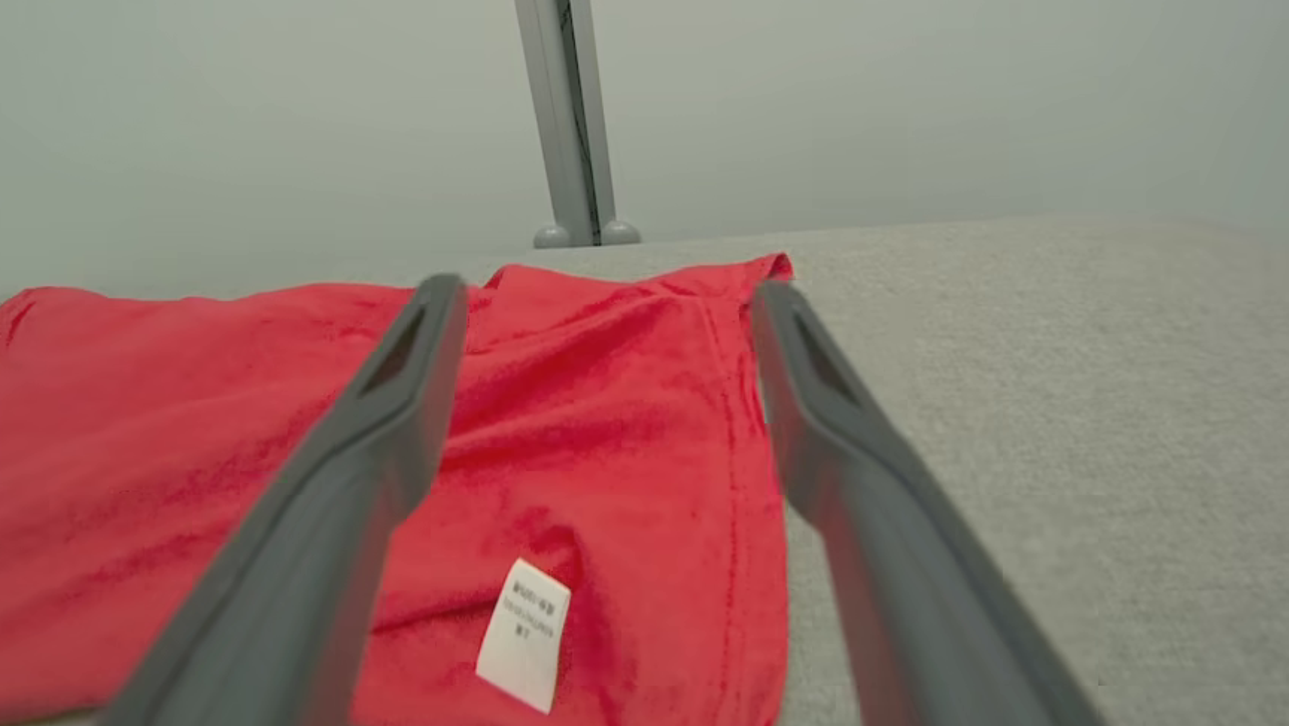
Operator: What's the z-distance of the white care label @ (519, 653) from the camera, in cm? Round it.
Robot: 19 cm
